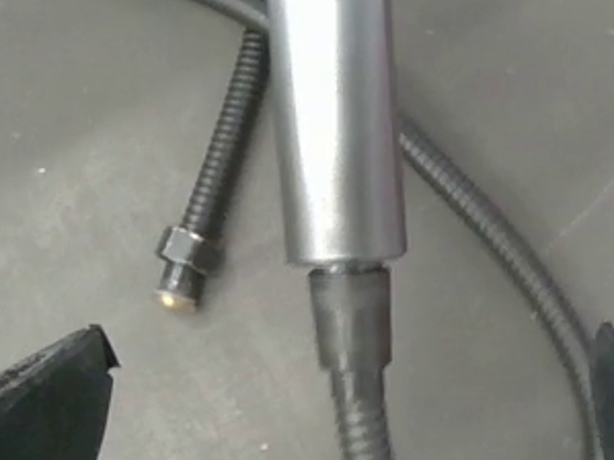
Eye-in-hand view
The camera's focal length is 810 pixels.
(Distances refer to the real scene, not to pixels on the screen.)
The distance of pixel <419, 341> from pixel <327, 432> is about 51 mm.
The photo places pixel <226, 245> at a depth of 342 mm.
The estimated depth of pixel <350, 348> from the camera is 206 mm.
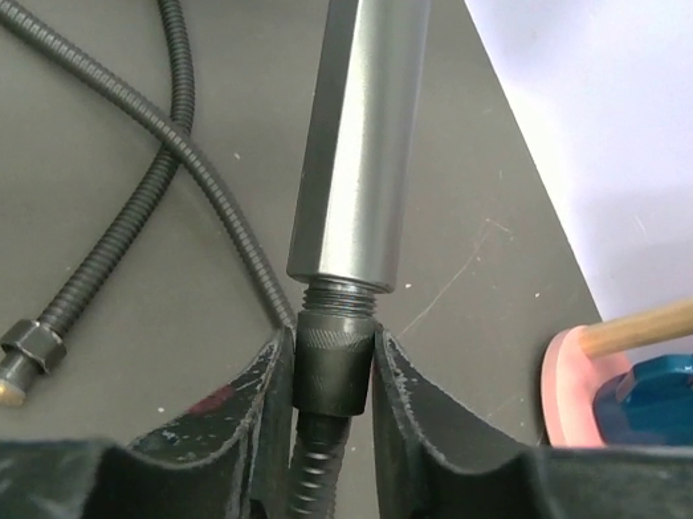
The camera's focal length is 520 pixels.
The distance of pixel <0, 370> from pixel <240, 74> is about 249 mm.
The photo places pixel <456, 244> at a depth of 461 mm.
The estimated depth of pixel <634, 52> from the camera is 562 mm.
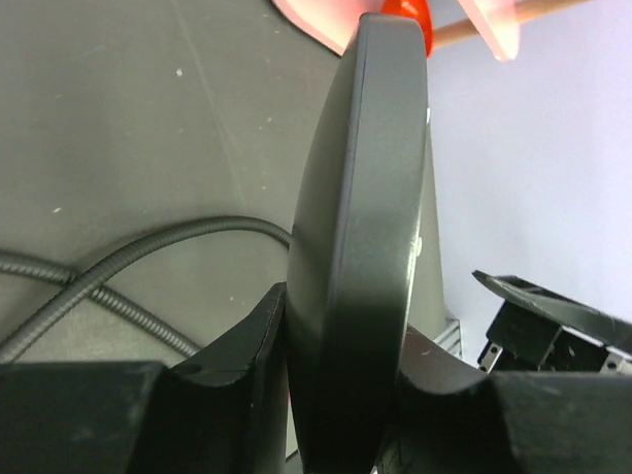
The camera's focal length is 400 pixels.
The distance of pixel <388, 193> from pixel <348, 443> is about 51 mm.
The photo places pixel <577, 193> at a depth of 712 mm.
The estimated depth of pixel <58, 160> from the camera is 276 mm.
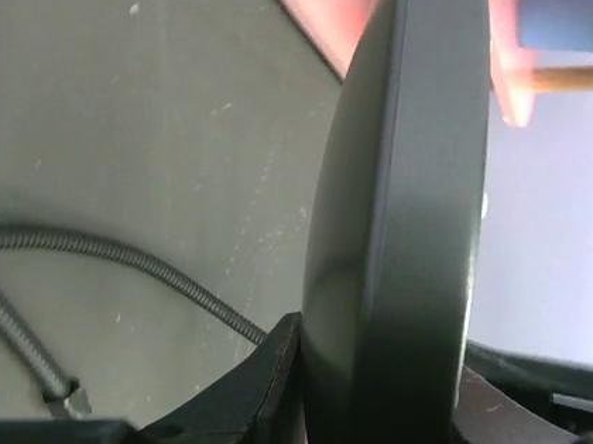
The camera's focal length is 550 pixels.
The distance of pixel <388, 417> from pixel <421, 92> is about 46 mm.
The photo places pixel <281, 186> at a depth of 560 mm.
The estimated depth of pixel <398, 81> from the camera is 79 mm.
